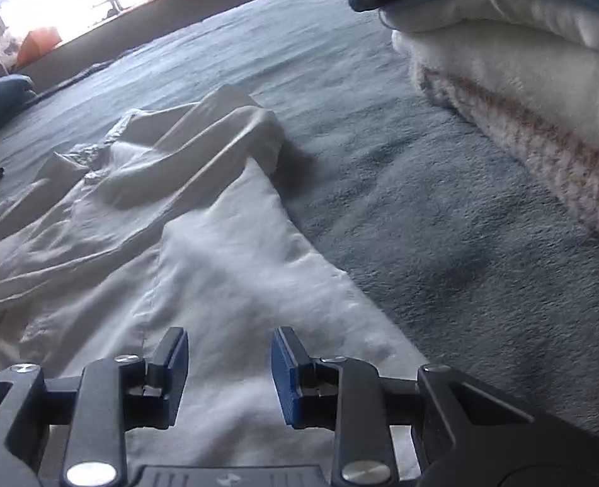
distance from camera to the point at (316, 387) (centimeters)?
10.7 centimeters
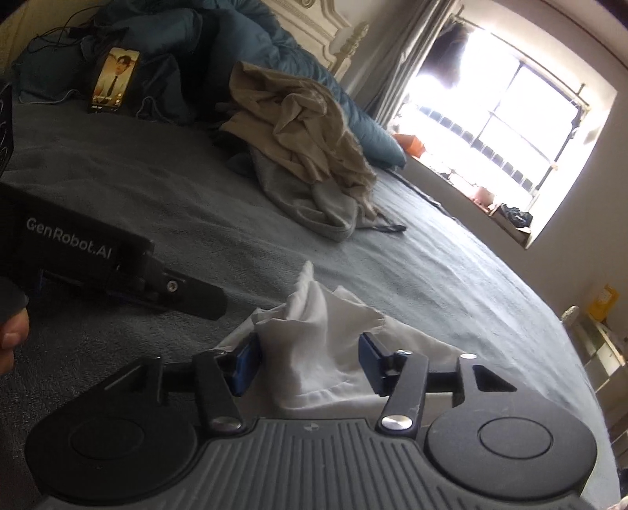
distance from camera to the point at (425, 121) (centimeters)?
239.0 centimeters
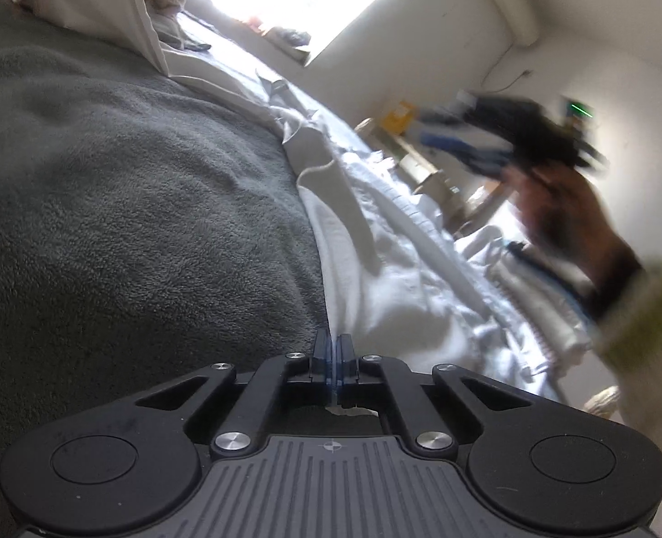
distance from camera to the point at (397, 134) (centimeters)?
238.9 centimeters
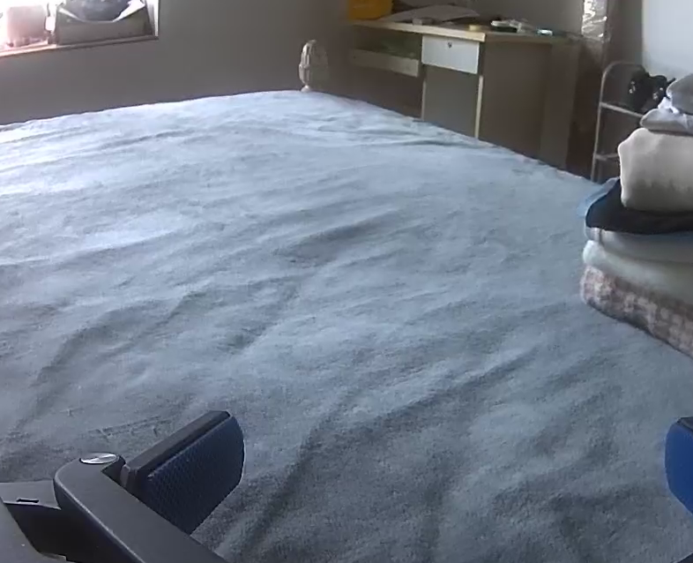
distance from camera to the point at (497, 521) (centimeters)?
35.1 centimeters
